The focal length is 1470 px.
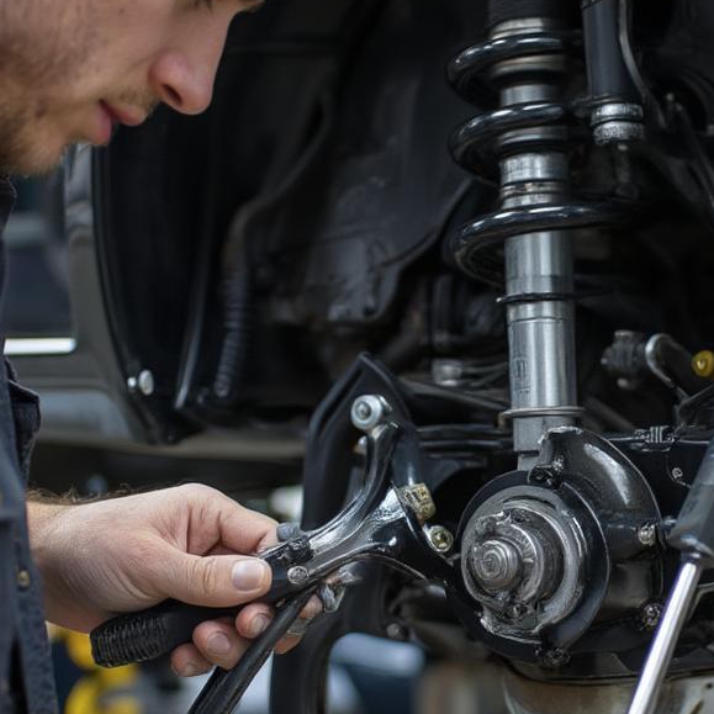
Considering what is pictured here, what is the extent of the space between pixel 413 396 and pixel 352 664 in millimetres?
3383

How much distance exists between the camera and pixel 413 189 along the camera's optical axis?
180 cm

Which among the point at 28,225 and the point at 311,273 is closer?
the point at 311,273

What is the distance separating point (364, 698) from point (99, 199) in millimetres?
3205

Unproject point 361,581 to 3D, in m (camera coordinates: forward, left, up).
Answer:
(1.63, -0.01, -0.25)

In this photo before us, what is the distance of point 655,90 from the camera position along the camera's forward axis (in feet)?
5.03

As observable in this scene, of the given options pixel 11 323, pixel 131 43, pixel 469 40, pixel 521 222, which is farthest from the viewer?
pixel 11 323

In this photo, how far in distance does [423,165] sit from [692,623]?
662 mm

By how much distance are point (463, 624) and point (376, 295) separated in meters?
0.49

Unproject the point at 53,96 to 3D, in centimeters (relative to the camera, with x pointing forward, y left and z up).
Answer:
(112, 22, 19)

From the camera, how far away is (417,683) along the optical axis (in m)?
4.64

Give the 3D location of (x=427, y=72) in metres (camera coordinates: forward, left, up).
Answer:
(1.84, -0.09, 0.35)

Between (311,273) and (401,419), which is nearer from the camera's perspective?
(401,419)

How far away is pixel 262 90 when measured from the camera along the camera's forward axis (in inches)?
77.0

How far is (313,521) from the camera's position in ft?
5.19

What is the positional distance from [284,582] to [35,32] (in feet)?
1.89

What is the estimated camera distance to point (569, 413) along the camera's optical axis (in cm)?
141

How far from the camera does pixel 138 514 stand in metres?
1.45

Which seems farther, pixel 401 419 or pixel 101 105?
pixel 401 419

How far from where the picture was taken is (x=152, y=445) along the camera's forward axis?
2.00 metres

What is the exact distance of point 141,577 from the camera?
4.63ft

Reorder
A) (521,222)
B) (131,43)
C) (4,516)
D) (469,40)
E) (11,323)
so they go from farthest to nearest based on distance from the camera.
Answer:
(11,323), (469,40), (521,222), (131,43), (4,516)

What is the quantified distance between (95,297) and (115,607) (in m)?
0.55
